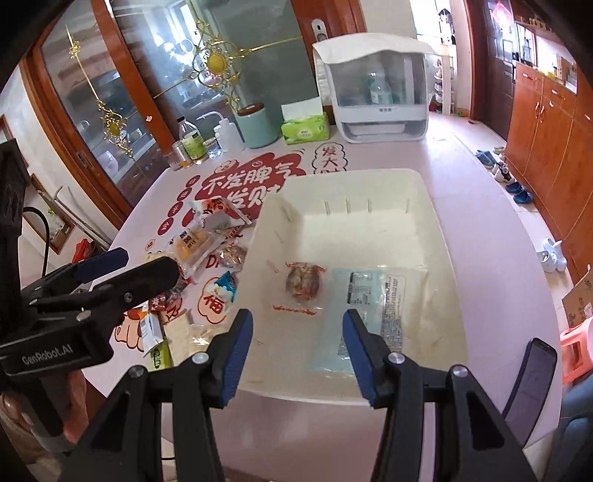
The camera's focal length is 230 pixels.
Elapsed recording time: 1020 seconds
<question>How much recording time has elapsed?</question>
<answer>1020 seconds</answer>
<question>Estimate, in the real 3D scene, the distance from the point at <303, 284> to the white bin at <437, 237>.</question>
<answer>Close to 7.3 in.</answer>
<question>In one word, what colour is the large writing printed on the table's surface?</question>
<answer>Red</answer>
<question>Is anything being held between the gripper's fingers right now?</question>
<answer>No, the gripper's fingers are open and hold nothing.</answer>
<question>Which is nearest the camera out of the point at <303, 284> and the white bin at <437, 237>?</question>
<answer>Going with the white bin.</answer>
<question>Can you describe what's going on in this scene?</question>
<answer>A gripper with dark blue fingertips is held over a pale table in a home, above a shallow off-white bin containing a couple of packets. More small wrapped items are piled on the table to the left of the bin, with a tissue pack, bottles and a clear-fronted white container behind. Wooden cabinets and shoes on the floor are visible to the right.</answer>
